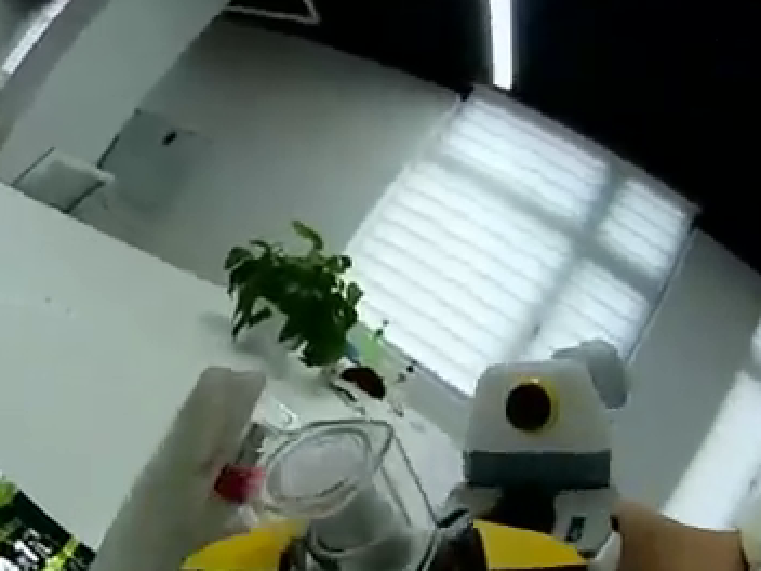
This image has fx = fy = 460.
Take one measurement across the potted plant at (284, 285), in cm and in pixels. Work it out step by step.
Real size ≈ 35.7 cm
Endpoints: (226, 263), (355, 313)
Size in the image = √((355 - 226)² + (313 - 263)²) = 138 px
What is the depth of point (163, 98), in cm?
321.7
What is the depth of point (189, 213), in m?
2.95
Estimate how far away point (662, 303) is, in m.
2.40
